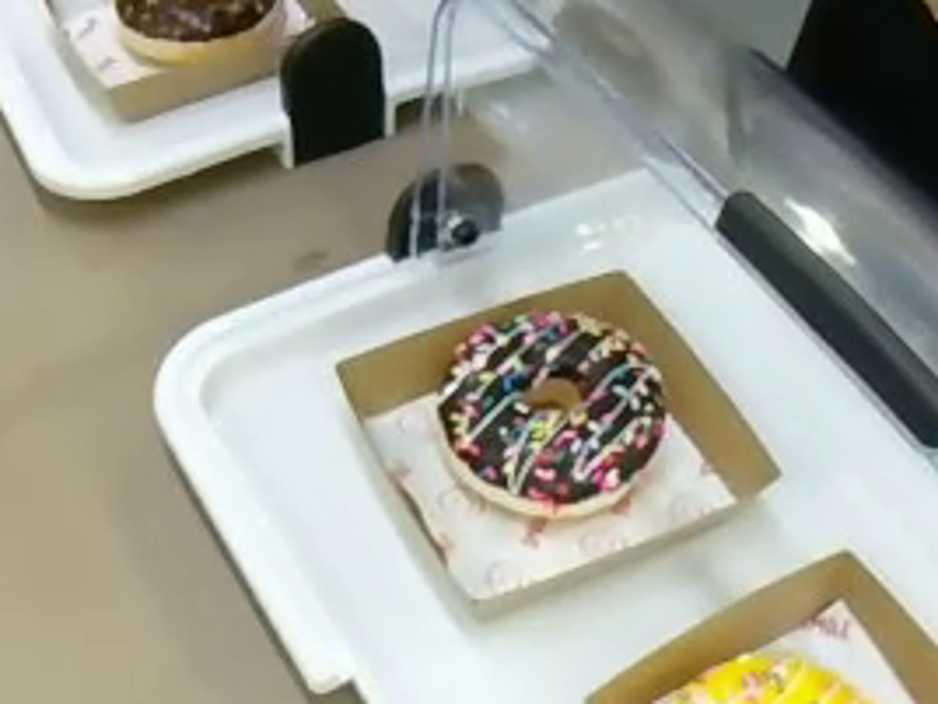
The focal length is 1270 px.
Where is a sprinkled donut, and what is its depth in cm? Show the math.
Location: (551, 397)
Opposite edges: (439, 415), (666, 415)
Span in pixels = 666 - 439 = 227 px
Actual span ≈ 9.1 cm
Distance = focal length × actual span / span in pixels = 1270 × 9.1 / 227 = 50.9 cm
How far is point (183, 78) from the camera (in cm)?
63.6
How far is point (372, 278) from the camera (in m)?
0.559
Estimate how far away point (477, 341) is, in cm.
52.5
